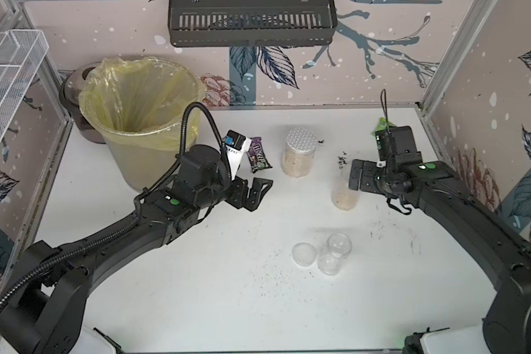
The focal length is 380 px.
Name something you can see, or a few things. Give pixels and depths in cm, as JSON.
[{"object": "white wire shelf", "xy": [10, 59], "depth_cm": 92.1}, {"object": "grey metal bowl", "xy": [69, 91], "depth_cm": 105.3}, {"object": "black hanging basket", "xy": [211, 21], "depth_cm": 108.4}]
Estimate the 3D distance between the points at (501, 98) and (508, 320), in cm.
66.2
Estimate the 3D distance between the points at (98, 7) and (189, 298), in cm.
77.7
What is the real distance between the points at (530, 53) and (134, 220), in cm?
88.2
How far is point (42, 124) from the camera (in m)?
1.18
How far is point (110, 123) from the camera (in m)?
0.97
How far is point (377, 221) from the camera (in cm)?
97.5
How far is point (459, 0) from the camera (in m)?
0.99
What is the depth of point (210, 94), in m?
1.24
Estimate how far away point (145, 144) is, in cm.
83.0
